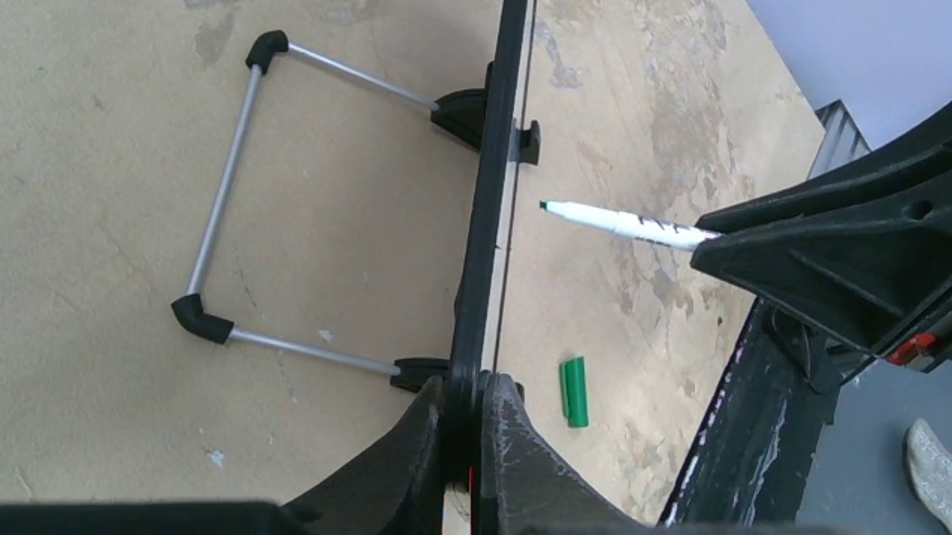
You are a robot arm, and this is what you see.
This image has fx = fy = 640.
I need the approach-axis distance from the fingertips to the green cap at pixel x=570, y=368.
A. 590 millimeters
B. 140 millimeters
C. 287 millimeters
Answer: B.
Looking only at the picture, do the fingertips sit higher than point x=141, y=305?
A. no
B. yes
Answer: A.
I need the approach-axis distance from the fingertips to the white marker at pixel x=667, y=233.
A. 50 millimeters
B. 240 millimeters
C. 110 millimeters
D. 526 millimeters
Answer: C.
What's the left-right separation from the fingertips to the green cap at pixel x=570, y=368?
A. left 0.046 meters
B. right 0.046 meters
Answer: B.
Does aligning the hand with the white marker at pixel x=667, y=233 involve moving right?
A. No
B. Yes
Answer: B.
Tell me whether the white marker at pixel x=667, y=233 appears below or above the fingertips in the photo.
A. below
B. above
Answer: B.
